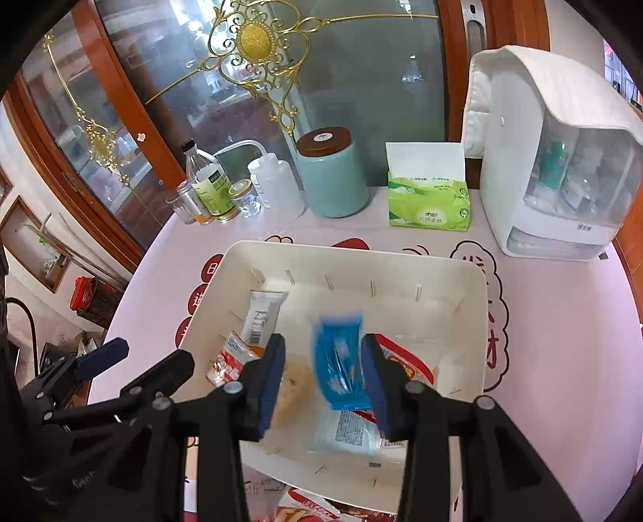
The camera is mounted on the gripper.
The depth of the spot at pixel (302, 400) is 9.7 in.
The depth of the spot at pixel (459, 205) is 11.9 in.
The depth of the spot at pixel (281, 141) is 16.8 in.
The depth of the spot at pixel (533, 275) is 10.5 in.
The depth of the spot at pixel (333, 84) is 12.5 in.
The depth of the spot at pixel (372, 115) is 14.0 in.
